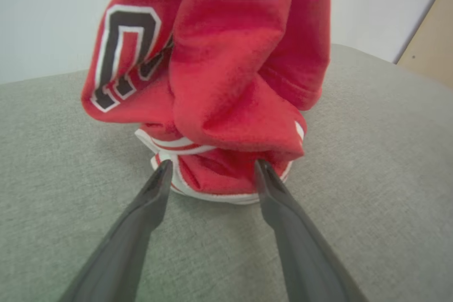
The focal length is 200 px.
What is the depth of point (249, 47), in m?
0.083
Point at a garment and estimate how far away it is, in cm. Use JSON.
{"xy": [208, 66], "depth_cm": 8.9}
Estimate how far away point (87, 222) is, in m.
0.106
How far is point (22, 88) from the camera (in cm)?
19.9
